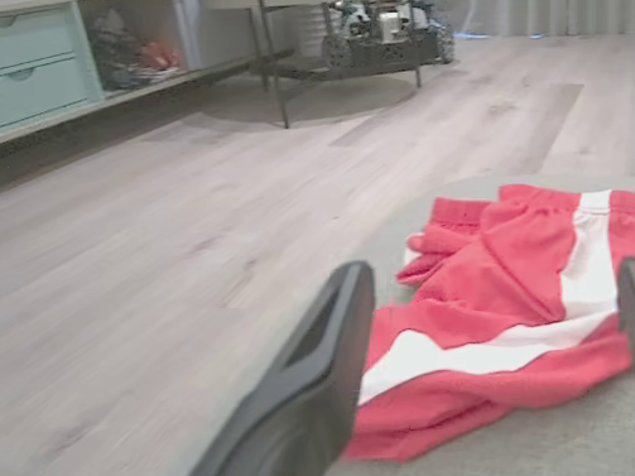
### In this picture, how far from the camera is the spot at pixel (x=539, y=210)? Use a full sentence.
The distance between the lens and the spot at pixel (x=539, y=210) is 378 millimetres.

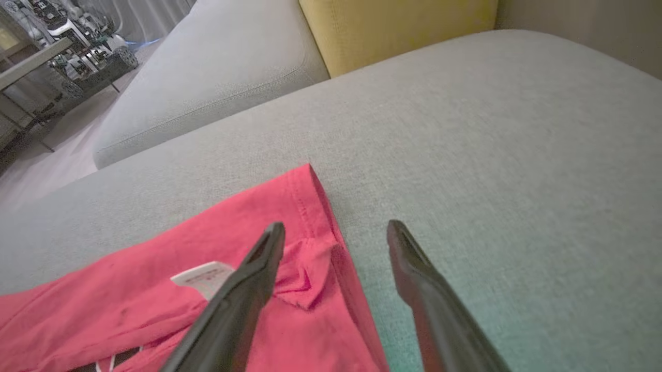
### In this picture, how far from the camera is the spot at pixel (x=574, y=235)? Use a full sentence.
The distance between the lens and the spot at pixel (x=574, y=235) is 143 millimetres.

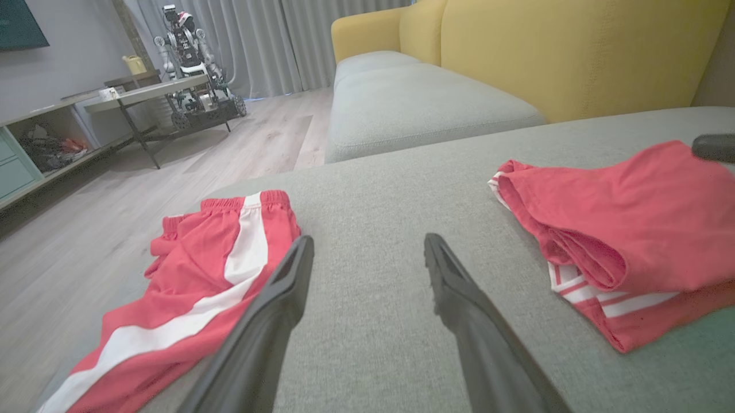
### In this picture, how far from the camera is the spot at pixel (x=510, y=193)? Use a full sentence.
The distance between the lens and the spot at pixel (x=510, y=193) is 277 millimetres.

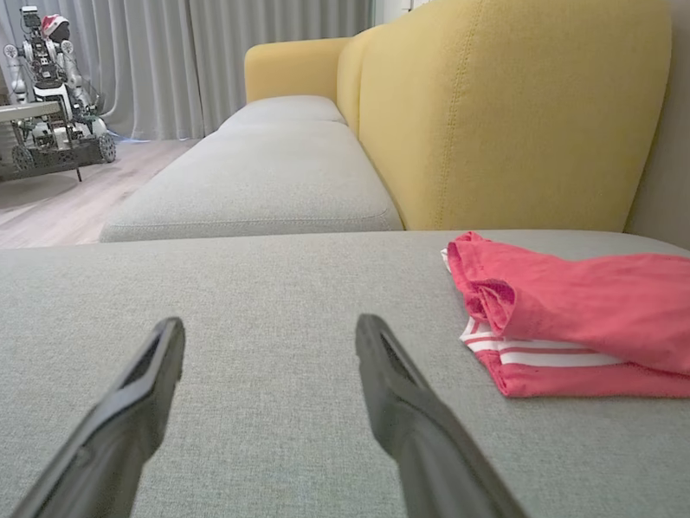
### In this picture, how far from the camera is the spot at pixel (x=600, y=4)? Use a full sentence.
The distance between the lens and the spot at pixel (x=600, y=4) is 582 millimetres.

